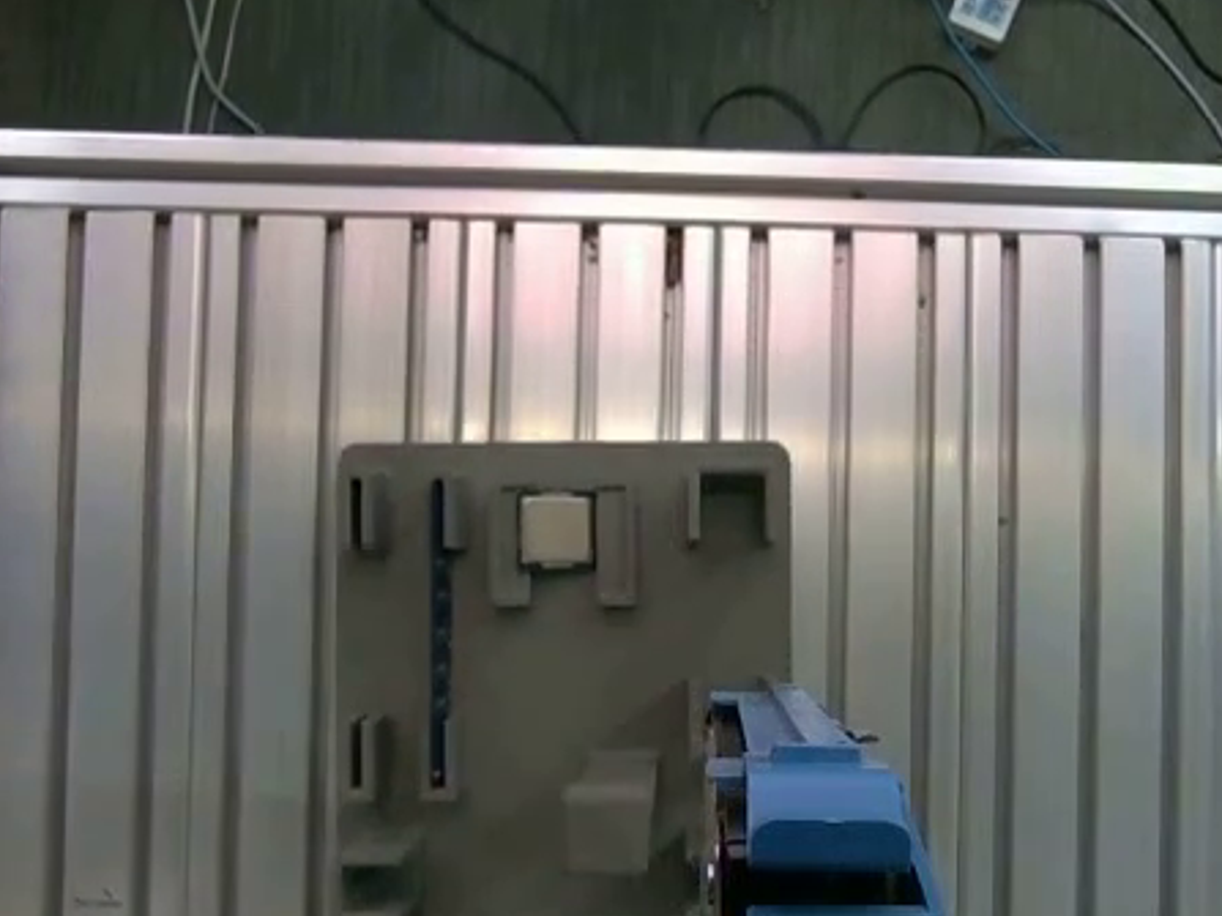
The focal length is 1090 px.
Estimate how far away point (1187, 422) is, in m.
0.517
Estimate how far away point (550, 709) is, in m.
0.497
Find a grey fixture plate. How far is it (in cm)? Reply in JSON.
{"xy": [652, 611], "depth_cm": 49.8}
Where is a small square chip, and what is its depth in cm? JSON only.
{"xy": [548, 526], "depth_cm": 48.9}
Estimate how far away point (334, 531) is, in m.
0.503
